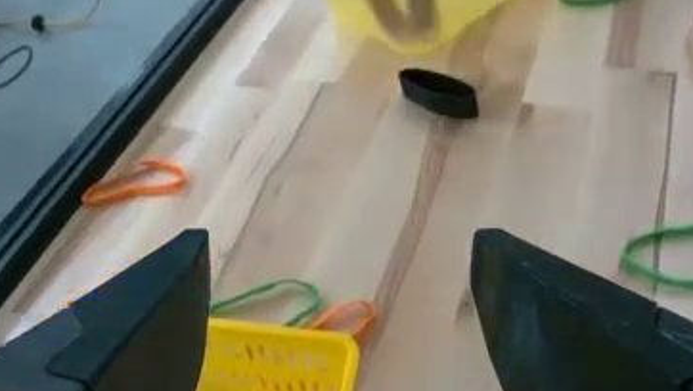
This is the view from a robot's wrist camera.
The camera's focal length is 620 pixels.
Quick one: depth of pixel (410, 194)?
15.3 in

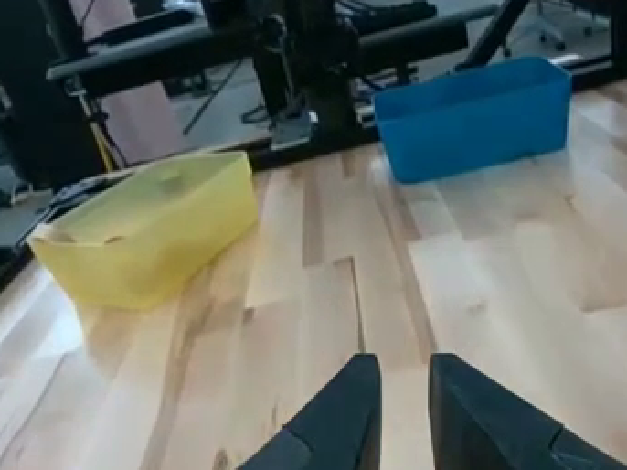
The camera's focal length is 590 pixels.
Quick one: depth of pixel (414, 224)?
19.7 in

